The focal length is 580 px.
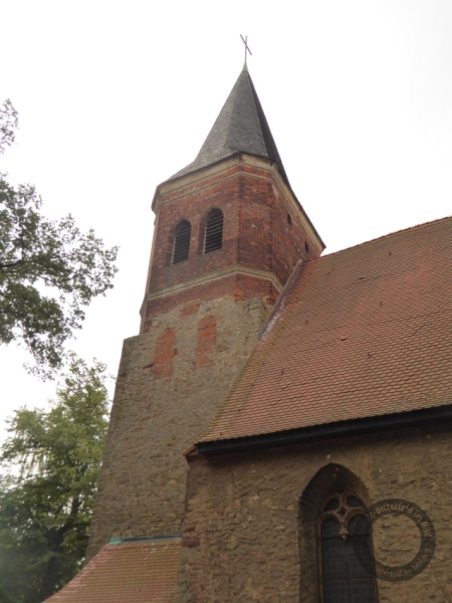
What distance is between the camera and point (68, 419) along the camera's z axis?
2094 centimetres

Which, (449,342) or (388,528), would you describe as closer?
(388,528)

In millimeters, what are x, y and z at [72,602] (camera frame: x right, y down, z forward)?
(-2354, 4623, 8891)

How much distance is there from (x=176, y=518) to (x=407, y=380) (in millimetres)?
4980

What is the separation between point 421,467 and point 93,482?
1437 centimetres

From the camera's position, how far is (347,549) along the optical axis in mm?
7297

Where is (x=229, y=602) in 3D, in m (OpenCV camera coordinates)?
(0.04, 3.77, 7.24)

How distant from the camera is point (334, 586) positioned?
7.15 metres

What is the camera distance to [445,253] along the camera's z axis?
432 inches

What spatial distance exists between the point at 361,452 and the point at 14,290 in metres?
6.97

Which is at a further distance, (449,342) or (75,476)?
(75,476)

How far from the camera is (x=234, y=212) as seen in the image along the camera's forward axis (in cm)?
1417

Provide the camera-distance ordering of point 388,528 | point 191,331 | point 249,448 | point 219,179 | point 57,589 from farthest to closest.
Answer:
point 57,589 → point 219,179 → point 191,331 → point 249,448 → point 388,528

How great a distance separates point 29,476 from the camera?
19.8 metres

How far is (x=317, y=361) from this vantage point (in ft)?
30.7

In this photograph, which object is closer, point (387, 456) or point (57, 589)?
point (387, 456)

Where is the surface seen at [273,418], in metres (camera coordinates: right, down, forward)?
(0.69, 1.69, 8.34)

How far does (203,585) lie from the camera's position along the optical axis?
7527 mm

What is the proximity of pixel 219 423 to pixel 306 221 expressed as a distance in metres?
9.17

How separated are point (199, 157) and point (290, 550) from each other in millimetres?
11871

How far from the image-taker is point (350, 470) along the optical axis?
7.33 metres

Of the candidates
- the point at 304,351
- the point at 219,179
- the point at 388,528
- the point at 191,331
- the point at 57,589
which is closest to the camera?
the point at 388,528

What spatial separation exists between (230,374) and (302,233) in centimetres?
621
